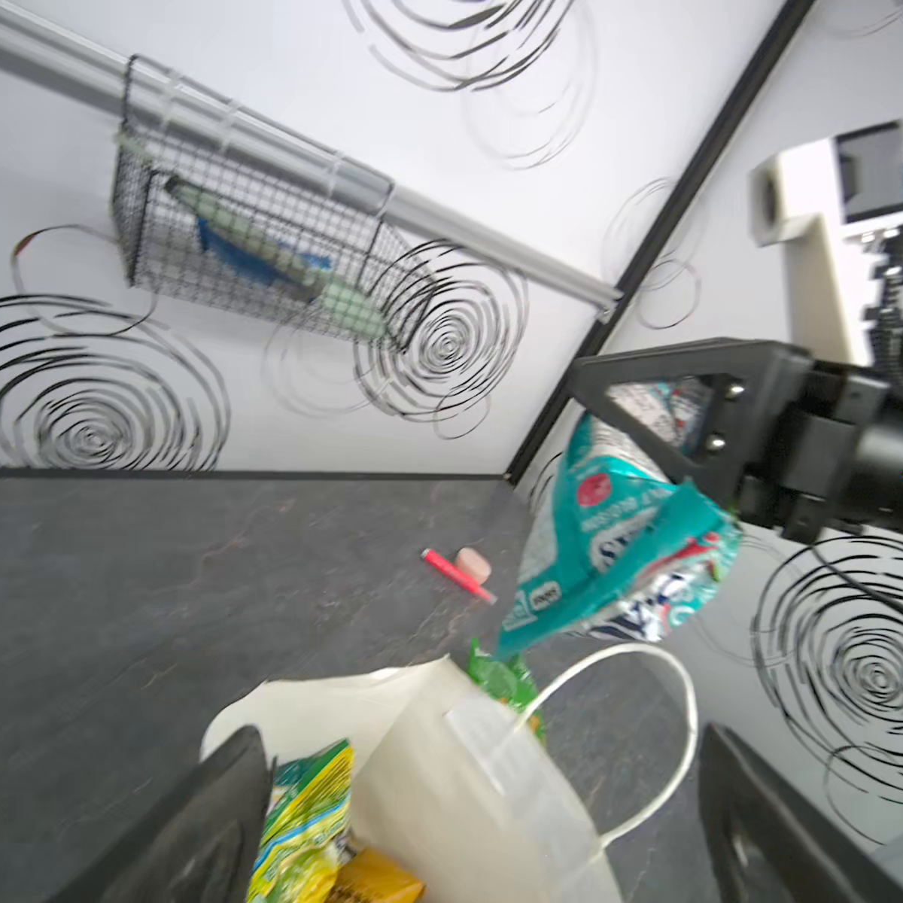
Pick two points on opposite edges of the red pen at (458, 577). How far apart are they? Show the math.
Actual size ~ 13.1 cm
Endpoints: (424, 551), (493, 603)
Apparent size = sqrt((493 - 424)**2 + (603 - 551)**2) = 86 px
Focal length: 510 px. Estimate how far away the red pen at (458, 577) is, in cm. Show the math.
Depth = focal length * actual size / apparent size = 510 * 13.1 / 86 = 77.7 cm
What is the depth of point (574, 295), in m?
0.929
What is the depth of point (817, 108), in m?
0.750
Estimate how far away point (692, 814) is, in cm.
66.5
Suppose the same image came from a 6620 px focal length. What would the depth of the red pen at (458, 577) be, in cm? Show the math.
Depth = focal length * actual size / apparent size = 6620 * 13.1 / 86 = 1008.4 cm
